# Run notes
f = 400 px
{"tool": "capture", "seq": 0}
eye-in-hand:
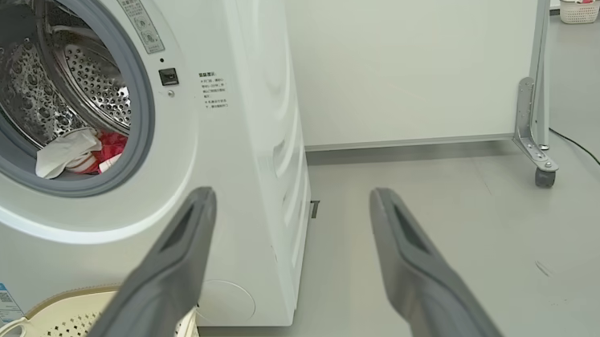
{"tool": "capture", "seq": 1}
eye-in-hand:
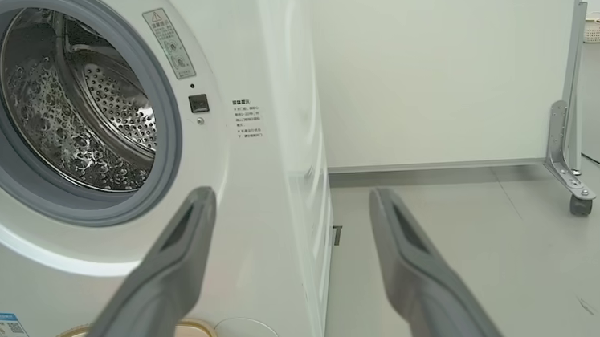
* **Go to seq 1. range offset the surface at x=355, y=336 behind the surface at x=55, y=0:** 0.264 m
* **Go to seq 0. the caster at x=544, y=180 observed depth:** 0.886 m
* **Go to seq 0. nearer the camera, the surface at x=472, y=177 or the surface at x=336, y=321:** The surface at x=336, y=321
